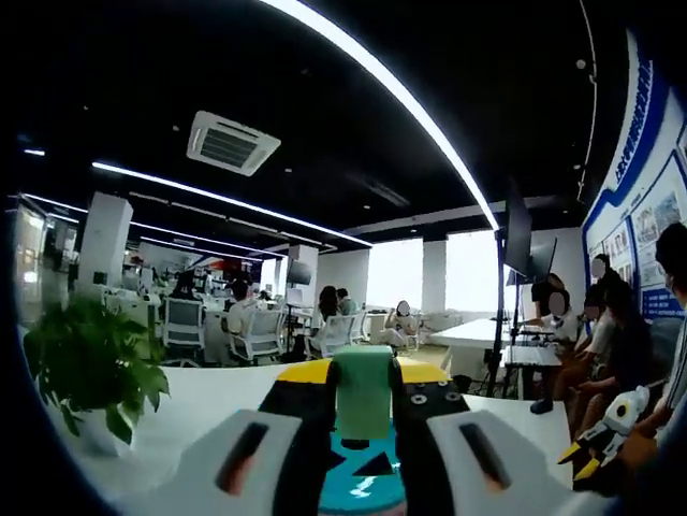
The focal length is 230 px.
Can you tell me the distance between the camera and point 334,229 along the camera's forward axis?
5061 mm

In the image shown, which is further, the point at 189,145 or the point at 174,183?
the point at 174,183

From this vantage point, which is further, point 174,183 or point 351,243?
point 351,243

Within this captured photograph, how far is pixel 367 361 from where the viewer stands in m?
0.112

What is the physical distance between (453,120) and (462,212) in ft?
7.614

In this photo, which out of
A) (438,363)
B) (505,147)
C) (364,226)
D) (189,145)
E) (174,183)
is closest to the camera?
(189,145)

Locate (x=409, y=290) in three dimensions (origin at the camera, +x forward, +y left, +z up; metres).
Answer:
(5.180, -1.187, -0.690)

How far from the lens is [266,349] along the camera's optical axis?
7.477 feet

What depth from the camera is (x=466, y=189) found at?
322.1cm

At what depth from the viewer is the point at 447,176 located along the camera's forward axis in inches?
115.30

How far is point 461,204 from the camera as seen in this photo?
12.291 ft

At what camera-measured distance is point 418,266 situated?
16.996 feet

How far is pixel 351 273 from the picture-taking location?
582.8cm

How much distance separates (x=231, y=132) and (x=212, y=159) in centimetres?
62.0

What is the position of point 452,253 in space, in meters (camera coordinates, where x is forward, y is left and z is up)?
(4.800, -2.113, 0.183)

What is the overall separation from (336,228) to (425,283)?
2.462 m

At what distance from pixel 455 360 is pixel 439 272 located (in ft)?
7.995
